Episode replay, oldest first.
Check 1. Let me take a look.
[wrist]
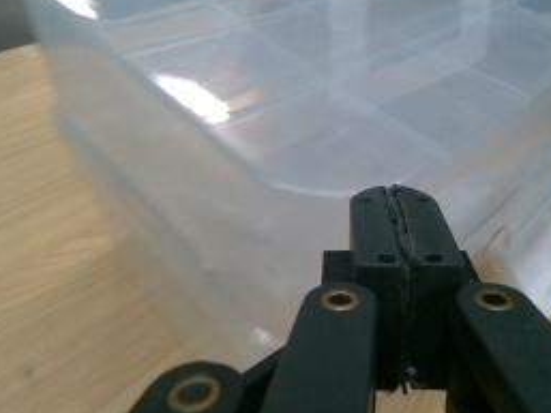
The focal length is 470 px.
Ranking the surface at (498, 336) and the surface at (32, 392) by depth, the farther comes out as the surface at (32, 392).
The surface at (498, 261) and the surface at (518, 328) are 173 mm apart.
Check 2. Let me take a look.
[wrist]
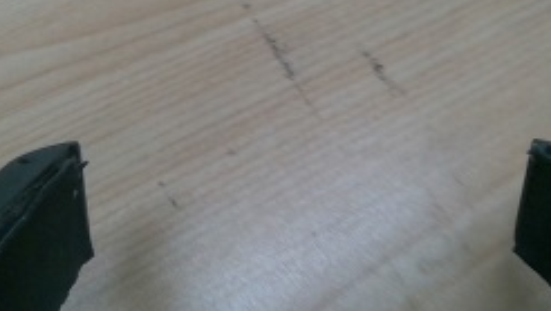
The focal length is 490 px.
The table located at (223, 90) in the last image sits 129 mm from the camera.
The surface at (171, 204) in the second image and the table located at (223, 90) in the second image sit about 34 mm from each other.
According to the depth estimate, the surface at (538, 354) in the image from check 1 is 56 mm from the camera.
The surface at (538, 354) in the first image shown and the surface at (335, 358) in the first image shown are 27 mm apart.
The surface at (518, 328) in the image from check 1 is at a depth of 62 mm.
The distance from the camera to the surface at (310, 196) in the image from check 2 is 117 mm.
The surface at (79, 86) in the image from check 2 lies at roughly 132 mm from the camera.
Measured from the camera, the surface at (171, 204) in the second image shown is 118 mm away.
